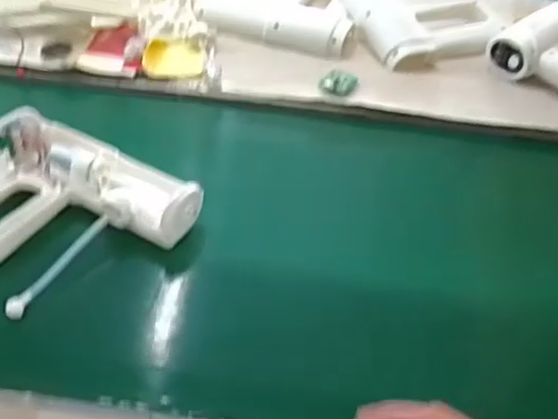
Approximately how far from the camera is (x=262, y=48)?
80.1cm

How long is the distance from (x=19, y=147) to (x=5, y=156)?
0.033 m

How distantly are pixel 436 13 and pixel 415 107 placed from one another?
0.620ft

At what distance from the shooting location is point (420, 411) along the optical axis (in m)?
0.395

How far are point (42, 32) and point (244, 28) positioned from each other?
0.855 ft

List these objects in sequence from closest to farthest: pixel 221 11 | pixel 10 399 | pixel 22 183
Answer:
pixel 10 399
pixel 22 183
pixel 221 11

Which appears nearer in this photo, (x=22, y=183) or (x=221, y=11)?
(x=22, y=183)

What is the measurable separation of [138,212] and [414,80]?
0.404 m

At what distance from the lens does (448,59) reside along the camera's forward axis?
0.810 metres

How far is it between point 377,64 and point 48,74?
1.328 feet

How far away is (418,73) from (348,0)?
6.40 inches

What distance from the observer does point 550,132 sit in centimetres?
71.1

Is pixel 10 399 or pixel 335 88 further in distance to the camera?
pixel 335 88

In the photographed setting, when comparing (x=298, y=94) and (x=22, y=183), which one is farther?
(x=298, y=94)

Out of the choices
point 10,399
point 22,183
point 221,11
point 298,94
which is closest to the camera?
point 10,399

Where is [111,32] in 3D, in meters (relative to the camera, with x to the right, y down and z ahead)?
(-0.223, -0.234, 0.834)

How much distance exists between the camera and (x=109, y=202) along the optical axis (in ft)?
1.860

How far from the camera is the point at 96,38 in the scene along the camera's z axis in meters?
0.812

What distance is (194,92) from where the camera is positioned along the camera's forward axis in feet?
2.461

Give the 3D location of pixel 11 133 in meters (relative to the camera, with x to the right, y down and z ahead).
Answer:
(-0.265, -0.076, 0.616)

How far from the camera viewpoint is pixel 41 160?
2.086 feet

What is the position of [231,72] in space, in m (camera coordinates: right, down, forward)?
(-0.058, -0.163, 0.756)

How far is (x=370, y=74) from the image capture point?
78.8 centimetres
